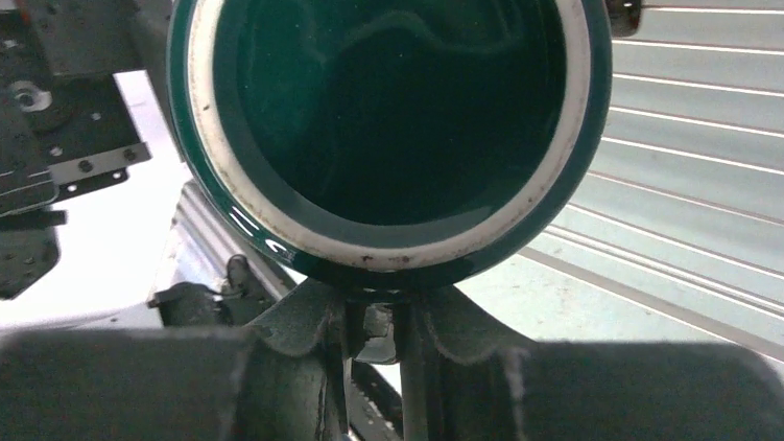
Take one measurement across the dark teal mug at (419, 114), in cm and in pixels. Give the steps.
True size ~ 7.9 cm
Opposite edges: (174, 114), (604, 114)
Apparent size = 604 - 174 = 430 px
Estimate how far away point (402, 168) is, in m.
0.096
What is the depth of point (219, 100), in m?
0.081
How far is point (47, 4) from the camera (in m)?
0.198
